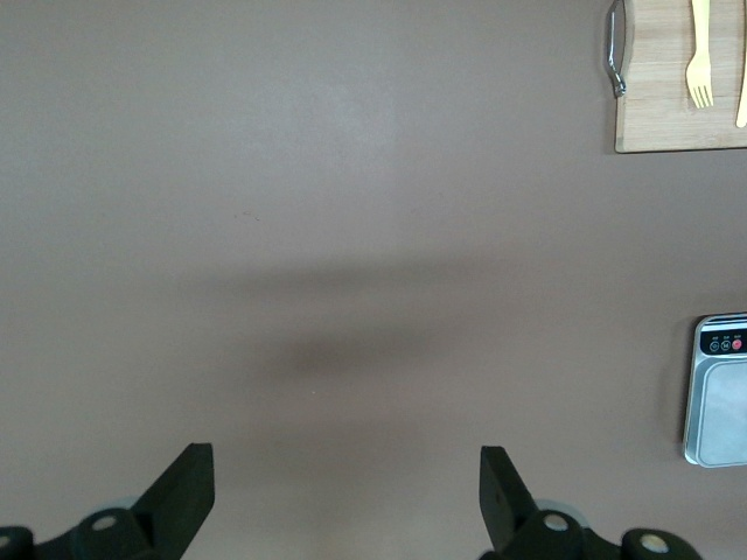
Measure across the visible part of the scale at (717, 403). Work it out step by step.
Real span: about 19.9 cm
Edges: (715, 315), (715, 467)
Span in the image = 467 - 315 = 152 px
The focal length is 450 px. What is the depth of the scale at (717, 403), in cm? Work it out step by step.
Distance from the camera = focal length * real span / span in the image = 450 * 19.9 / 152 = 58.9 cm
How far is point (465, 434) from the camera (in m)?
0.574
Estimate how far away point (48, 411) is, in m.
0.526
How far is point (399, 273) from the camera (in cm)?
52.2
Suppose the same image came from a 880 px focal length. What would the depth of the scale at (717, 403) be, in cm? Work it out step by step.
Distance from the camera = focal length * real span / span in the image = 880 * 19.9 / 152 = 115.2 cm
